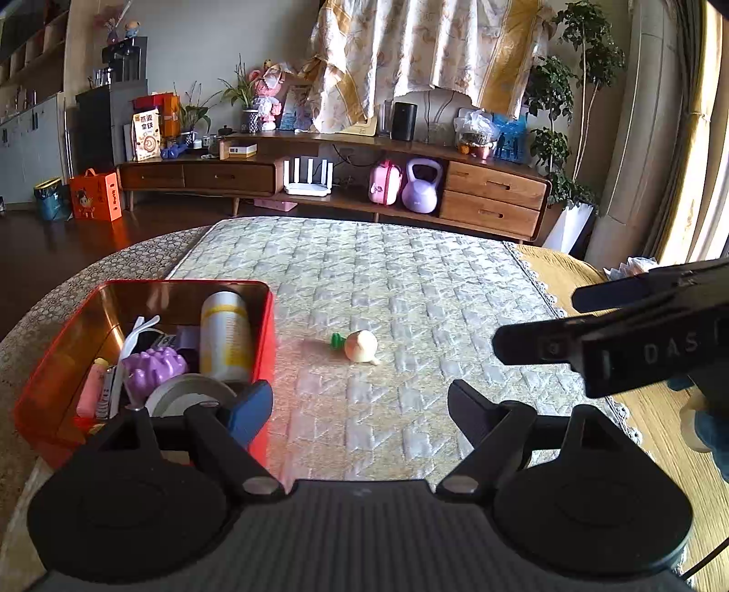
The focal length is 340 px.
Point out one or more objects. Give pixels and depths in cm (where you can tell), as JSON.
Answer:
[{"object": "quilted mat", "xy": [410, 283], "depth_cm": 43.6}, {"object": "white toy radish", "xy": [361, 346], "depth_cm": 29.7}, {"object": "red tin", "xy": [269, 364]}]

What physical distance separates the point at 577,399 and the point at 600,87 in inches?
70.16

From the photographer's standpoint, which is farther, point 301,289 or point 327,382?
point 301,289

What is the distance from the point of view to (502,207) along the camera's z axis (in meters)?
1.51

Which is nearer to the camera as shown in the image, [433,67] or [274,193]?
[433,67]

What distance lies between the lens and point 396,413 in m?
0.27

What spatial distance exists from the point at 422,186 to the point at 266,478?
163.4cm

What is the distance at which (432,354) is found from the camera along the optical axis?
328 mm

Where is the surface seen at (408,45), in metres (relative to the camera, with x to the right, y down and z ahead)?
(0.234, -1.280, 1.322)

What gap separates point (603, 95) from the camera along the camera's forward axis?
1.19 m

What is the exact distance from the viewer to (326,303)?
383 mm

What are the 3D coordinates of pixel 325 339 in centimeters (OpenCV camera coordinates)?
(-3.4, 3.5, 33.2)

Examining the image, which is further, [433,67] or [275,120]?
[275,120]

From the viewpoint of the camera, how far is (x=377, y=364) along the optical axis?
30.9cm

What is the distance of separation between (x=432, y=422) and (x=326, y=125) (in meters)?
1.74

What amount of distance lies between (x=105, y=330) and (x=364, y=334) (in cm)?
26.3

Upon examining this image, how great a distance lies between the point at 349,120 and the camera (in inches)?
63.65

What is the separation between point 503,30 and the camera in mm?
1197
